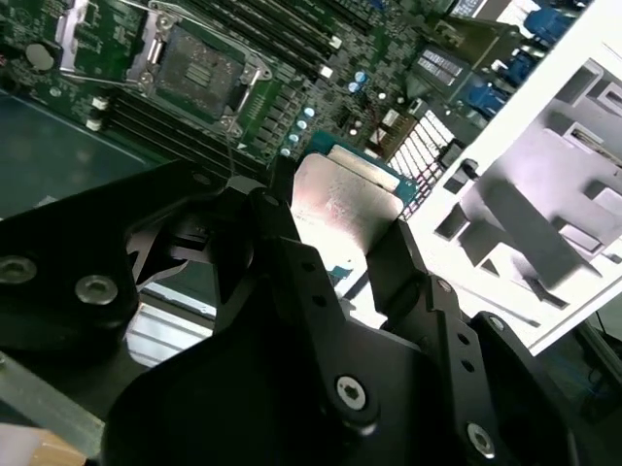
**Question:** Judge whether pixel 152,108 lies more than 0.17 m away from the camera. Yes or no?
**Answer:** Yes

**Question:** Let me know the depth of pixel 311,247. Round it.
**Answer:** Around 0.10 m

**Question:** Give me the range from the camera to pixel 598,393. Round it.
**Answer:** Around 1.84 m

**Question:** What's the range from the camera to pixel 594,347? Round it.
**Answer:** Around 1.13 m

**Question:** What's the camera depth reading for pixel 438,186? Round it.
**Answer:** Around 0.20 m

